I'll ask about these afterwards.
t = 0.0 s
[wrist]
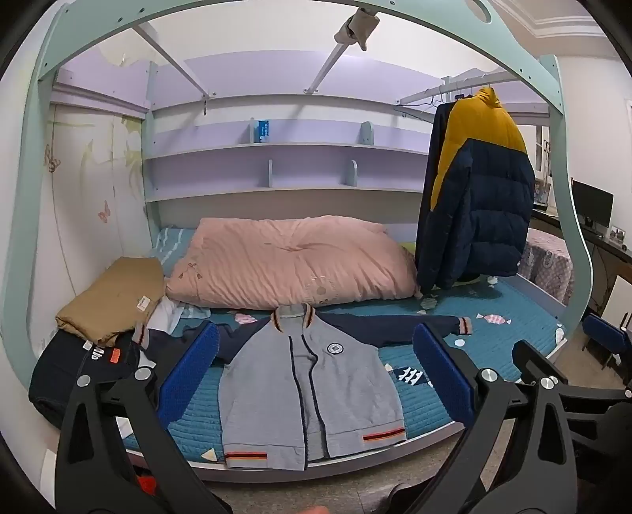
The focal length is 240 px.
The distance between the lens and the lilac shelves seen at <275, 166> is 1.26 m.
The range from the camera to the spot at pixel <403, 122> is 1.33 m.
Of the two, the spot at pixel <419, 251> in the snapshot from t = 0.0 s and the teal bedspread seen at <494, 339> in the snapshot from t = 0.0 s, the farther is the spot at pixel <419, 251> in the snapshot from t = 0.0 s.
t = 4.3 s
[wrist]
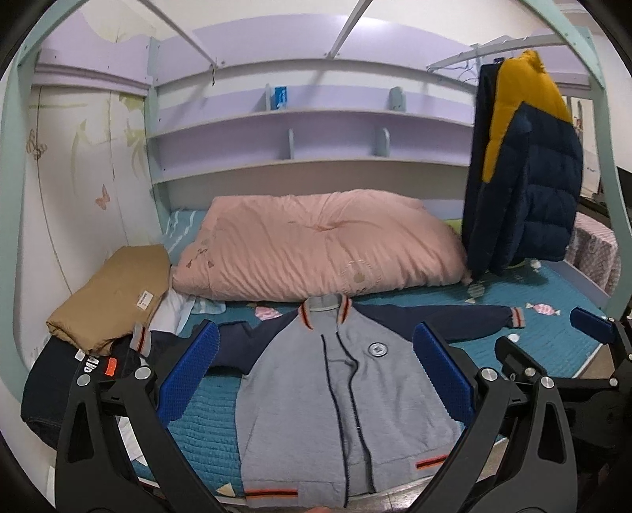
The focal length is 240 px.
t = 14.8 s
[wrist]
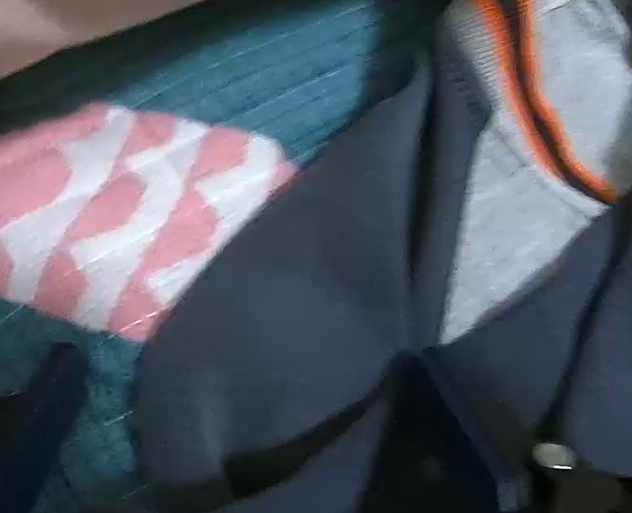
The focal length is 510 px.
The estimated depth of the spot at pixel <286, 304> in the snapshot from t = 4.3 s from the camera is 0.75 m.
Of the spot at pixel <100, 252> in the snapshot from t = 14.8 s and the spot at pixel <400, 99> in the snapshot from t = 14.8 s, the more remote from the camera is the spot at pixel <400, 99> in the snapshot from t = 14.8 s.
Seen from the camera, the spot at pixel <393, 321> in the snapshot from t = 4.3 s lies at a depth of 0.66 m.
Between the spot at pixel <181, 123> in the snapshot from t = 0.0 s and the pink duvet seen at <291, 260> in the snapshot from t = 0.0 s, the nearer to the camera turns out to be the pink duvet seen at <291, 260> in the snapshot from t = 0.0 s.
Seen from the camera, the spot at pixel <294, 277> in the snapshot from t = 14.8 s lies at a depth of 0.12 m.
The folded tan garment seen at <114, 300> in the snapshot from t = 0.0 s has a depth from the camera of 0.59 m.
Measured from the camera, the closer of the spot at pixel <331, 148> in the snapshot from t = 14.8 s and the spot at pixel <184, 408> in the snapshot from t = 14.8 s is the spot at pixel <184, 408> in the snapshot from t = 14.8 s.
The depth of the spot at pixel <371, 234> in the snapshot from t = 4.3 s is 0.73 m.
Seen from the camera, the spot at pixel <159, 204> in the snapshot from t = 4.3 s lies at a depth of 1.09 m.
